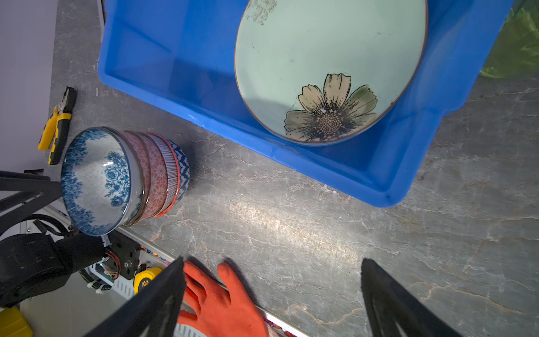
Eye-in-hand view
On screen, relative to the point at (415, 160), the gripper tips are lower.
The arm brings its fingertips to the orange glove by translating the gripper 2.7 inches left, 9.8 inches down and 4.0 inches forward.
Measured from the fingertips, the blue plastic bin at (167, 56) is 13.3 inches away.
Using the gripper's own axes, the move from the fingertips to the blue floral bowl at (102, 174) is 9.2 inches left, 1.7 inches down and 6.5 inches forward.
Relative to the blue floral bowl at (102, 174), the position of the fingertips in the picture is lower.
